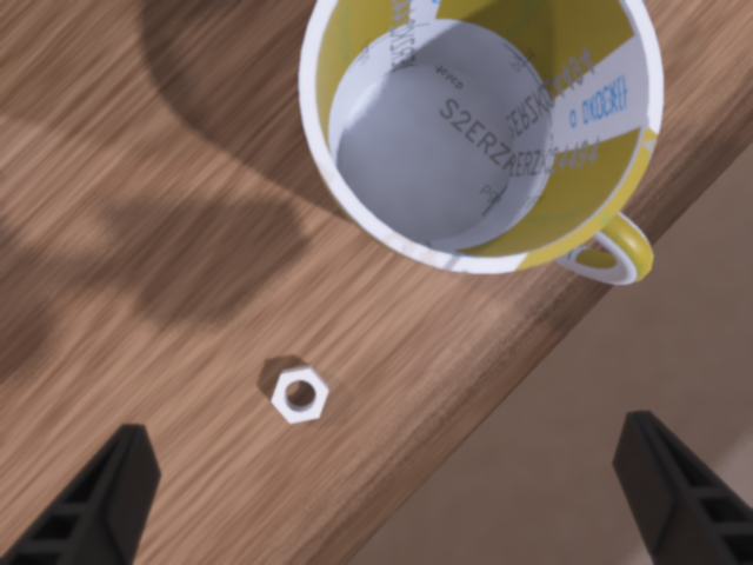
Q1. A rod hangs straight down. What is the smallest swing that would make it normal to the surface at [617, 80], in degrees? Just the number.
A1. 87

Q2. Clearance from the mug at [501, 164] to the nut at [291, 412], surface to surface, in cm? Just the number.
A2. 5.7

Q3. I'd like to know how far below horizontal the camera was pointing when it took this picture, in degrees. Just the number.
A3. 85

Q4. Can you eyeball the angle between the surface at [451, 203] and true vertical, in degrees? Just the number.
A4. 90

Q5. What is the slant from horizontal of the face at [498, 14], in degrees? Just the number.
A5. 84

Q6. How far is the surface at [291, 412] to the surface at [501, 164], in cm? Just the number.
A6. 12.9

